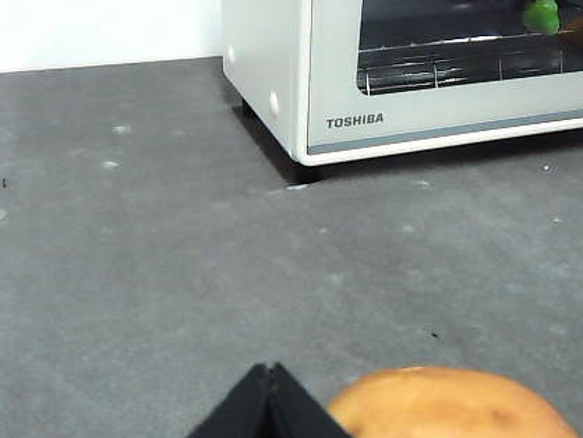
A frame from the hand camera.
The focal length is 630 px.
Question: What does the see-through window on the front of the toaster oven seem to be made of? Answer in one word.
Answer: Glass

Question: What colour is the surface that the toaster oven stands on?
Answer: The surface is grey.

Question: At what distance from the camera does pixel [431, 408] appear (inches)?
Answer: About 7.8 inches.

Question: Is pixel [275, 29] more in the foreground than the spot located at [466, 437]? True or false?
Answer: False

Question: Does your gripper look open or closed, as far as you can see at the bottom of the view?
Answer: It looks closed.

